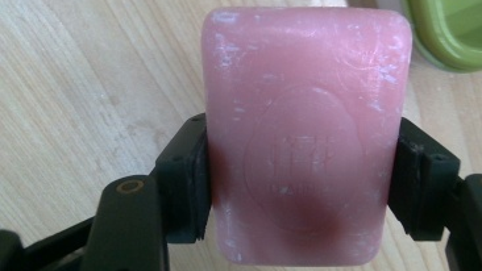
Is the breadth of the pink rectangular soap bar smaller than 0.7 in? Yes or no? No.
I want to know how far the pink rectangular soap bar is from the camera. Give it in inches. Approximately 2.4 in.
